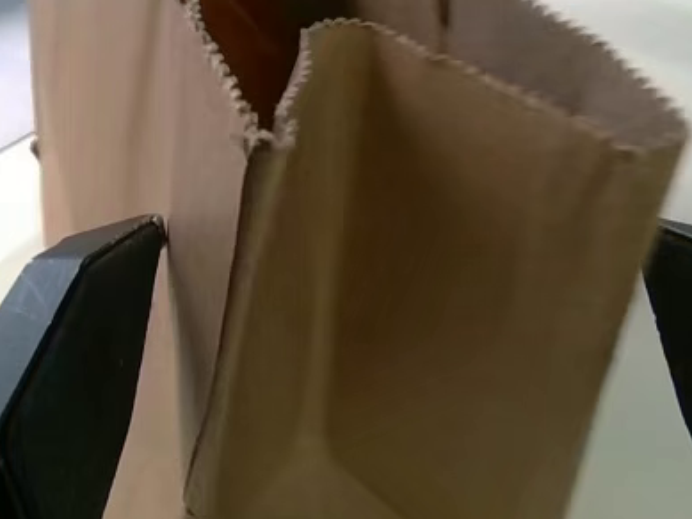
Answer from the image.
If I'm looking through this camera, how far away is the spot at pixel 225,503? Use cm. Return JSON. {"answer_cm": 10}
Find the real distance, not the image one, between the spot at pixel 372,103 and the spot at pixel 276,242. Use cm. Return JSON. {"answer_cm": 2}
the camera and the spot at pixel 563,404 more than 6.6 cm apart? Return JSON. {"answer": true}
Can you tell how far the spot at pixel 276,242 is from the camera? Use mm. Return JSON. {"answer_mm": 80}
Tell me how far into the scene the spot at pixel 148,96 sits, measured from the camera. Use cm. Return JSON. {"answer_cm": 10}
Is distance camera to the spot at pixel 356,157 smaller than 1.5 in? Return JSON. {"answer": false}
